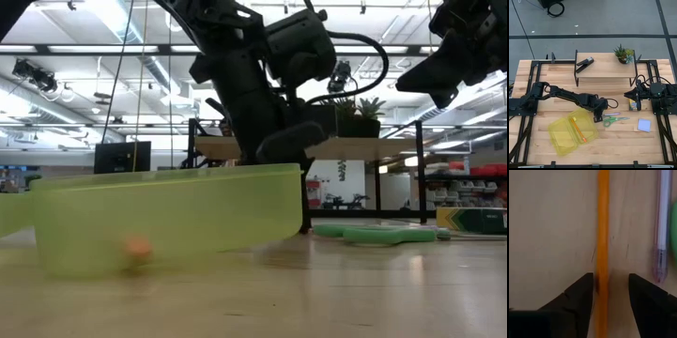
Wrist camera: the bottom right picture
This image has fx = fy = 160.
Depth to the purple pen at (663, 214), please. about 112 mm
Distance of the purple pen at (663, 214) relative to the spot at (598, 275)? about 64 mm
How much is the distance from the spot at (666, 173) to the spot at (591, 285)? about 100 mm
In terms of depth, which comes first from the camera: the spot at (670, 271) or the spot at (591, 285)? the spot at (591, 285)
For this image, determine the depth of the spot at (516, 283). about 114 mm
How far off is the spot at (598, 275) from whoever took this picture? about 111 mm
